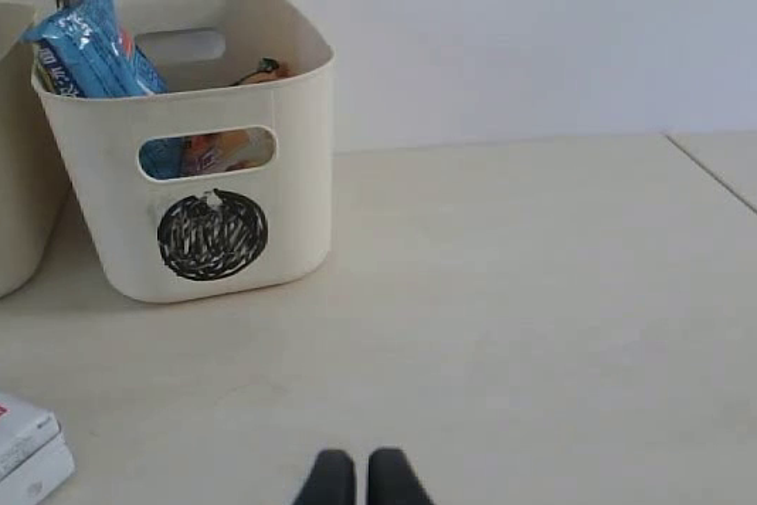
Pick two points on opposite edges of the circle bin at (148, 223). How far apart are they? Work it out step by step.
Actual size ~ 15.7 cm
Edges: (61, 151), (331, 151)
Apparent size = 331 - 61 = 270 px
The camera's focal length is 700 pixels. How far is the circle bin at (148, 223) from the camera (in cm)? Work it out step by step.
Depth = focal length * actual size / apparent size = 700 * 15.7 / 270 = 40.7 cm
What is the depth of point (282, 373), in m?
0.410
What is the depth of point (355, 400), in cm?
39.1
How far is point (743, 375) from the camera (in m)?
0.402
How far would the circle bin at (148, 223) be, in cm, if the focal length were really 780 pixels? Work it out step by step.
Depth = focal length * actual size / apparent size = 780 * 15.7 / 270 = 45.4 cm
